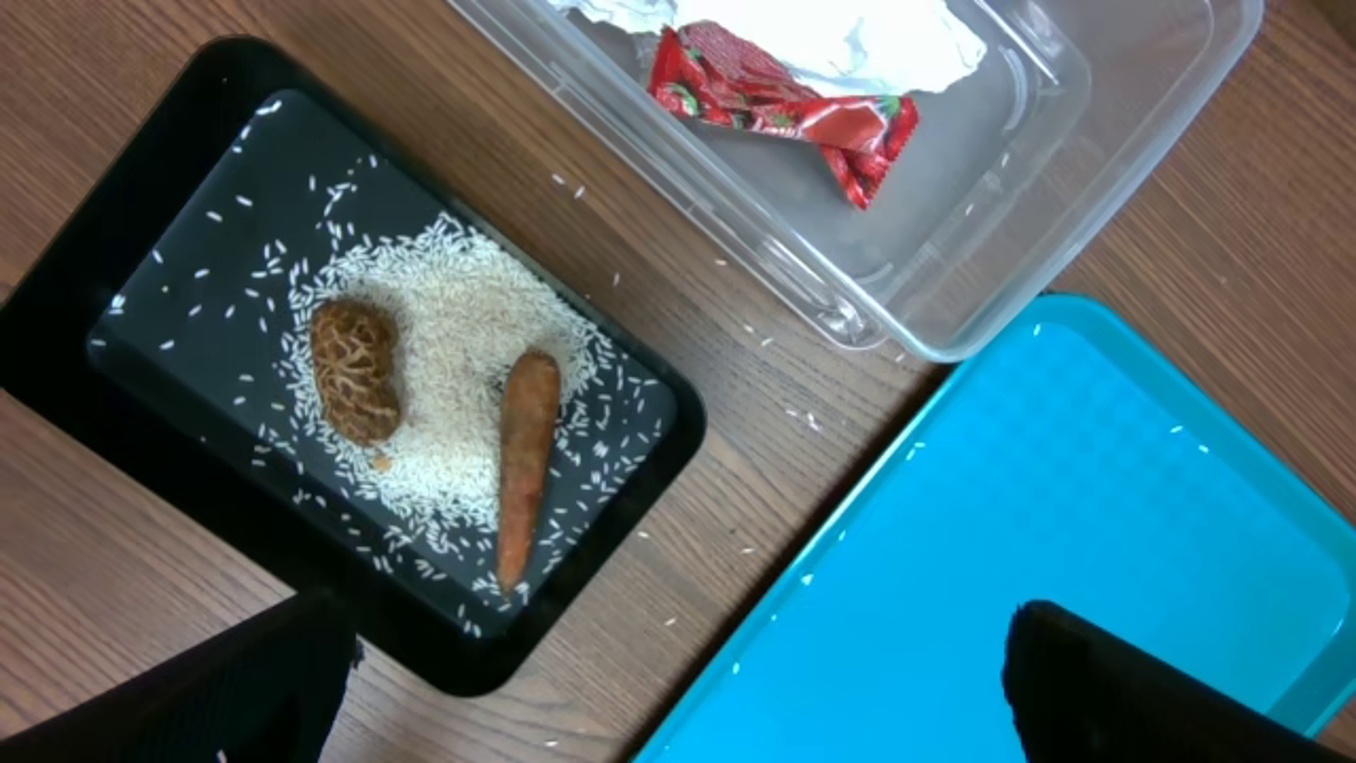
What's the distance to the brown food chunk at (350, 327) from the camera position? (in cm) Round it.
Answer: 31 centimetres.
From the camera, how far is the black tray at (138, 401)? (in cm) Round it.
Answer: 33 centimetres.
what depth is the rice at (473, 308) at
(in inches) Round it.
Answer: 13 inches.
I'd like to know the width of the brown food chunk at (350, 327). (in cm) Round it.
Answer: 3 centimetres.
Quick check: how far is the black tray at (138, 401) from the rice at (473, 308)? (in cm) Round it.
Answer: 17 centimetres.
